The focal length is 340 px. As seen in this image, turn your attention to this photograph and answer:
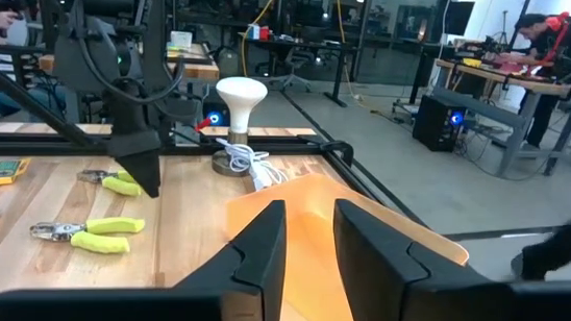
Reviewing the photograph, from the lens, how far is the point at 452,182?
2.719 meters

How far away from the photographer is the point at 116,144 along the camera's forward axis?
0.378 metres

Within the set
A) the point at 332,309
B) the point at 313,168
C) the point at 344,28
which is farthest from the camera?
the point at 344,28

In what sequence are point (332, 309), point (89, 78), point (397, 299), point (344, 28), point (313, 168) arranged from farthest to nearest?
point (344, 28) > point (313, 168) > point (332, 309) > point (89, 78) > point (397, 299)

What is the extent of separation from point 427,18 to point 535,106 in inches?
96.66

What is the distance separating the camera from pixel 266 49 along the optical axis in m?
4.324

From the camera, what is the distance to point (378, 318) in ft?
0.253

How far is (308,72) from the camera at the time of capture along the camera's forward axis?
4889mm

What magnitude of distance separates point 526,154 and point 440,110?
819 mm

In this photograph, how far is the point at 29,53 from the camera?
1.458m

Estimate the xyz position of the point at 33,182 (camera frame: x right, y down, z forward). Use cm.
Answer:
(-41.1, 3.7, 54.8)

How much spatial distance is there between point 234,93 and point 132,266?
0.327 m

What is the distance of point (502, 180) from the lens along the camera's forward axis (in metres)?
2.883

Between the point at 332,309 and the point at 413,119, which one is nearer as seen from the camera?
the point at 332,309

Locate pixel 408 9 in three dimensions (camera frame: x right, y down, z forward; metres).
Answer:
(1.667, -2.033, 4.567)

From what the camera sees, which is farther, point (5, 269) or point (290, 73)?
point (290, 73)

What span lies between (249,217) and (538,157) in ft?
11.541

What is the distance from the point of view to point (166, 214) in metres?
0.513

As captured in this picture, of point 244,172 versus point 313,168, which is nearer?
point 244,172

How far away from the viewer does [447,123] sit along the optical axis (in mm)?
3227

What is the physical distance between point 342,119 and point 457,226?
2.022m

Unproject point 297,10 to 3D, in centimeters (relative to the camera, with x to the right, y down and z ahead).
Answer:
(15.1, -189.7, 429.9)

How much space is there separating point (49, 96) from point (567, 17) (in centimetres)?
335.3
